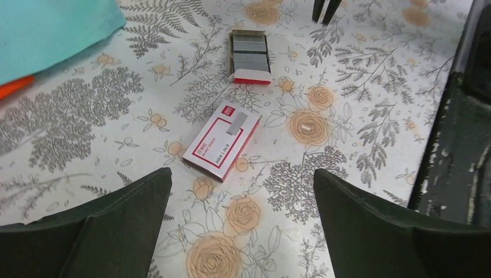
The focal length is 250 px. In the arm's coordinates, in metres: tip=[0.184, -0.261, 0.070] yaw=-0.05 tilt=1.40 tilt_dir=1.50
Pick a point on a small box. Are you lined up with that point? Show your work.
Small box: at (212, 153)
Spot straight below the gripper: (236, 202)
Error right in the image ≈ -0.022 m
Error up in the image ≈ 0.037 m
Image right, in the arm's axes = (cos(yaw), sin(yaw)) = (cos(-0.05), sin(-0.05)) = (0.999, -0.050)
Image up, in the arm's axes = (-sin(yaw), cos(yaw)) = (0.050, 0.999)
Move = error right × image right + error up × image up = -0.022 × (0.999, -0.050) + 0.037 × (0.050, 0.999) = (-0.020, 0.038) m
Target = tip + move = (0.184, -0.261) + (-0.020, 0.038) = (0.164, -0.223) m
Distance to move = √((-0.020)² + 0.038²) = 0.043 m
Lined up (within 0.02 m)? 0.043 ≥ 0.02, so no
